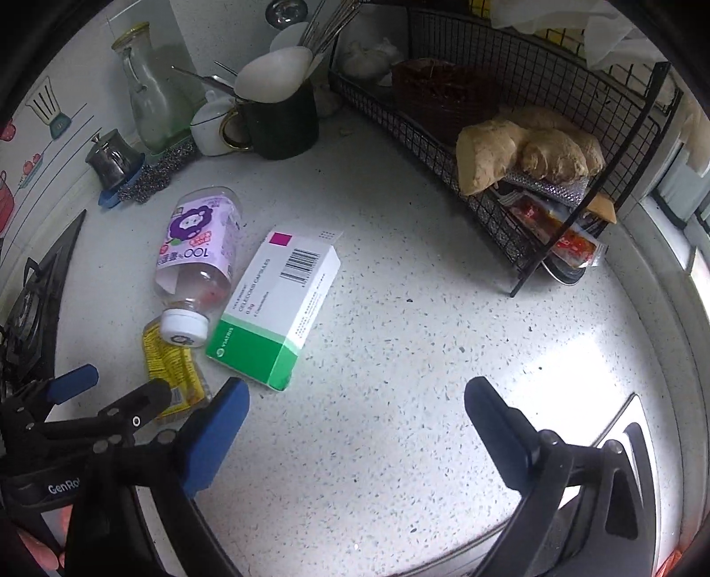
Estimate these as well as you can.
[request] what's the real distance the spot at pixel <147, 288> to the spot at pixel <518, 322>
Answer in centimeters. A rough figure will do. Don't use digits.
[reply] Thirty-six centimetres
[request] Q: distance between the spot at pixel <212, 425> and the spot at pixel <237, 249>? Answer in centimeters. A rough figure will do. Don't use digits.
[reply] Twenty centimetres
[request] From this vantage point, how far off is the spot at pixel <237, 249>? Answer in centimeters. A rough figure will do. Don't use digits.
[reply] Twenty-four centimetres
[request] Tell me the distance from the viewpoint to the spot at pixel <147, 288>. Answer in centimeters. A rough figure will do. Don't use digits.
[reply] Twenty-three centimetres
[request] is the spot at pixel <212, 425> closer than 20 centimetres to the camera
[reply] Yes
